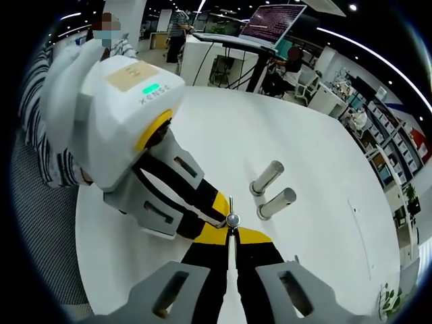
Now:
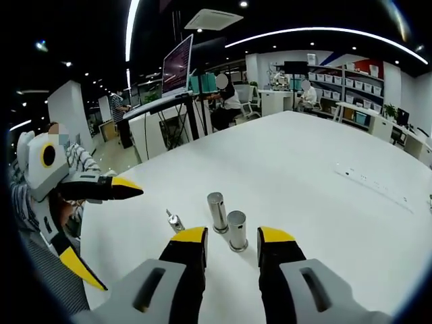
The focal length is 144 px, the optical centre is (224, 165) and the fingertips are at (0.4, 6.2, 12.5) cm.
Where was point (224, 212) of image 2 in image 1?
[272, 181]
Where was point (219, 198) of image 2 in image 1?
[280, 169]
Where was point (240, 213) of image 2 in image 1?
[293, 193]
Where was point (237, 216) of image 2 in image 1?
[291, 194]
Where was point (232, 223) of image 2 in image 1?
[284, 198]
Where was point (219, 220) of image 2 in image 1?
[263, 184]
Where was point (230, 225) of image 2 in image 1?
[280, 197]
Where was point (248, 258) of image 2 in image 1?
[265, 228]
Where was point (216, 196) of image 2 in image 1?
[279, 166]
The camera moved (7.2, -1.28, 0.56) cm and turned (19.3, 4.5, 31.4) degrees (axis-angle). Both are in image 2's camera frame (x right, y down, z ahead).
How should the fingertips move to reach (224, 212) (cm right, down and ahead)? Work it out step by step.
In image 1: (272, 181)
Lens distortion: small
With the camera's turn undone = (272, 181) rotated by (-19.3, -4.5, -31.4) degrees = (278, 203)
Shift in x = 278 - 224 = 54 px
Pixels from centre = 278 - 224 = 54 px
Depth = (focal length * move right - pixels from centre * move ahead) / shift = (144 * 7.2 - 54 * 0.56) / 54 = (1036.8 - 30.24) / 54 = 1006.56 / 54 = 18.6 cm
Right of the camera ~ 0.0 cm
Down from the camera ~ 6.5 cm
From the fingertips = (right, down, depth) - fingertips = (0.0, 6.5, 18.6) - (0.4, 6.2, 12.5) = (-0.4, 0.3, 6.1) cm
Would the fingertips close on that exact spot? no
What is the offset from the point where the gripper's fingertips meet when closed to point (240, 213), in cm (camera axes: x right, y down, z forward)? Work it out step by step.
In image 1: (293, 193)
Lens distortion: too large to triangulate
Depth by eye ~ 14.1 cm
Right of the camera ~ 1.7 cm
Down from the camera ~ 5.0 cm
From the fingertips = (right, down, depth) - fingertips = (1.7, 5.0, 14.1) - (0.4, 6.2, 12.5) = (1.3, -1.2, 1.6) cm
Would the fingertips close on that exact spot? no
